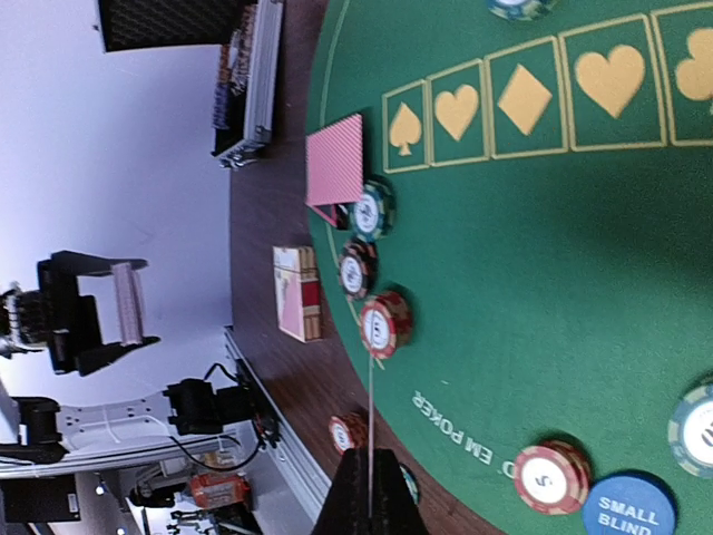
Along the camera's viewing axis, the surface at [408, 518] is 6.1 cm out.
Along the camera's viewing axis, the surface at [222, 223] is 70.2 cm out.
Along the camera's viewing axis, the surface at [585, 109] is 13.1 cm out.
Along the camera's viewing axis, the surface at [96, 185] is 55.8 cm out.
Along the camera's viewing axis, the surface at [410, 476] is 25.5 cm out.
Along the camera's viewing axis, the surface at [94, 134] is 53.1 cm out.
The surface at [201, 171] is at a depth of 65.4 cm.
